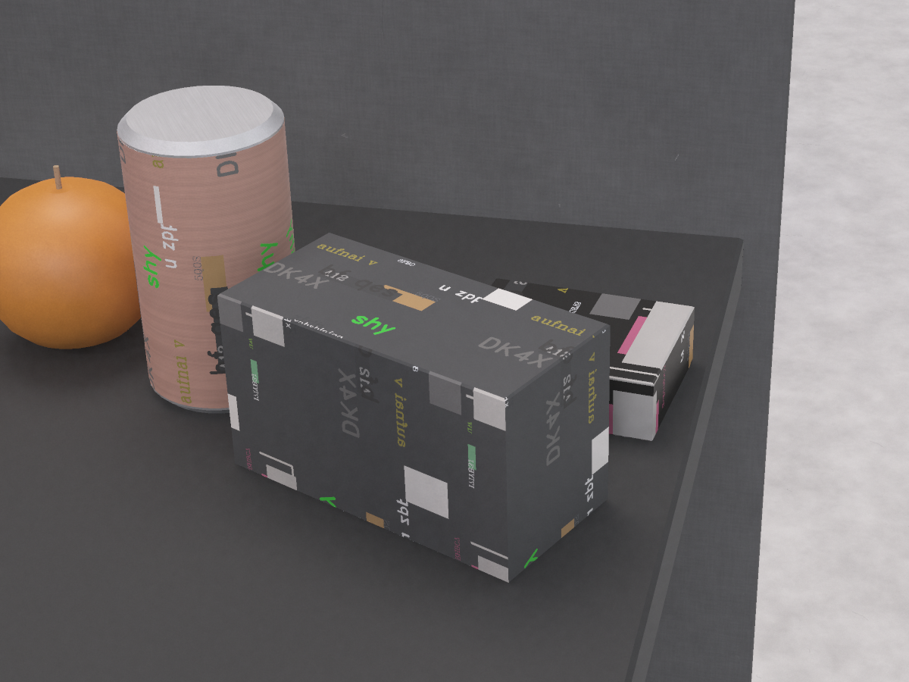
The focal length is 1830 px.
(1) How far back from the lens is the can at [201, 223]?
Solution: Approx. 28.0 inches
(2) Where along the depth axis is the box at [420, 400], counting from the camera?
Solution: Approx. 25.3 inches
(3) How far into the scene is pixel [330, 157], counting from the camera?
Solution: Approx. 40.4 inches
(4) Tell me: pixel [570, 301] or pixel [438, 425], which is nearer the camera?
Solution: Pixel [438, 425]
